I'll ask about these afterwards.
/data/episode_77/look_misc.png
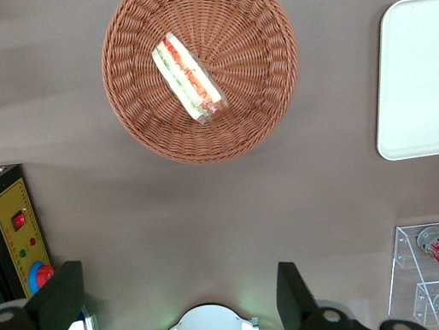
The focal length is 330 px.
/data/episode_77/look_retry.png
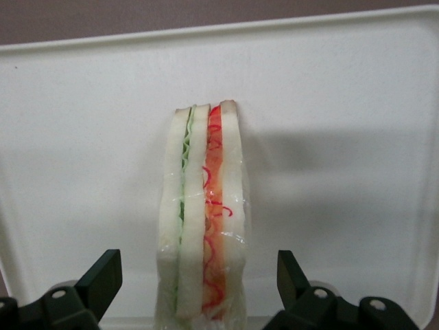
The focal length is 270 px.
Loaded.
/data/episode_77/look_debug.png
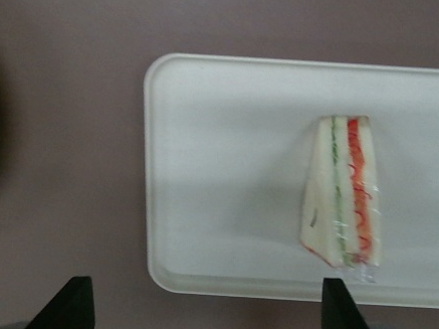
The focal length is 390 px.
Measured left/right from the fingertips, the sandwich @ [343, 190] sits four inches to the right.
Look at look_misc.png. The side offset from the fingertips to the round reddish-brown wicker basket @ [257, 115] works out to four inches to the right.
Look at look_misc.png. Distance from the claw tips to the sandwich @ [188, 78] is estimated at thirteen inches.
